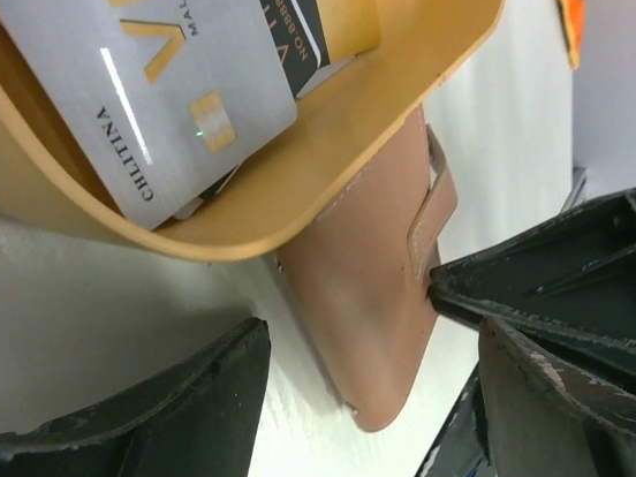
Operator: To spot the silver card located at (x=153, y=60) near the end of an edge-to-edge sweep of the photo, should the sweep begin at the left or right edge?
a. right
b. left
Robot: a
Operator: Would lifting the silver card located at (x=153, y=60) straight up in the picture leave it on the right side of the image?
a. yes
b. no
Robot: b
